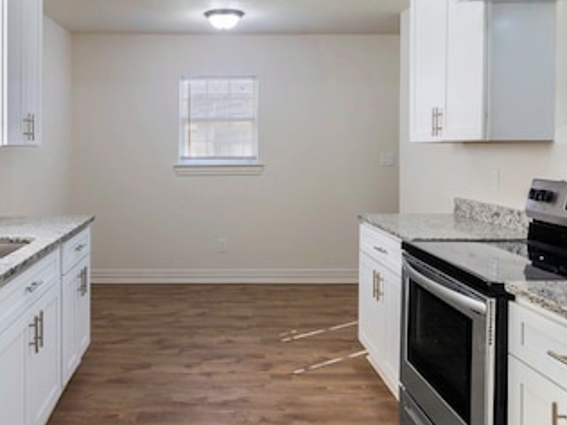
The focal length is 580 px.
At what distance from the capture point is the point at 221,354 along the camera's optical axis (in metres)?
3.82

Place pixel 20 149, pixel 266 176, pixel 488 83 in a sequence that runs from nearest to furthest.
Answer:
pixel 488 83 < pixel 20 149 < pixel 266 176

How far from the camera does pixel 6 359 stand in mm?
2031

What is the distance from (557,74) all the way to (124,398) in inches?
104

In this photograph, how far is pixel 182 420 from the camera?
289 centimetres

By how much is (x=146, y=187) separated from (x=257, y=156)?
3.74 feet

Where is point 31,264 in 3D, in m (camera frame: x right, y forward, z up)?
(-1.00, 2.25, -0.20)

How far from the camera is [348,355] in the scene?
387cm

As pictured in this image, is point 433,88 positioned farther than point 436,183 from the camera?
No

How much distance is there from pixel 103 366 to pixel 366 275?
1.67 metres

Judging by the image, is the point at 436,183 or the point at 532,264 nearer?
the point at 532,264

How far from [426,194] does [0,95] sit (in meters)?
3.00

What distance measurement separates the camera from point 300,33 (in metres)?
5.56

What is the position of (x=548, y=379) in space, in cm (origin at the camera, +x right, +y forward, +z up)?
(73, 175, -46)

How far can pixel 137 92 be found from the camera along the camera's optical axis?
5550 mm

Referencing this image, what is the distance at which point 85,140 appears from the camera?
18.2 feet

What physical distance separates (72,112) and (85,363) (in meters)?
2.80

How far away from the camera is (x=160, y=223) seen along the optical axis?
5.71 m

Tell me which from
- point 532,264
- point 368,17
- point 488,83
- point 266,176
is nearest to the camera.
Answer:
point 532,264

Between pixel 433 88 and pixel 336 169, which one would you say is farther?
pixel 336 169

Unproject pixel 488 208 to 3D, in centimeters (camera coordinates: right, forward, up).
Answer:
(112, 336, 3)

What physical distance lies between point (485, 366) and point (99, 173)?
4.43 m

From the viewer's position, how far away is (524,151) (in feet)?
9.83
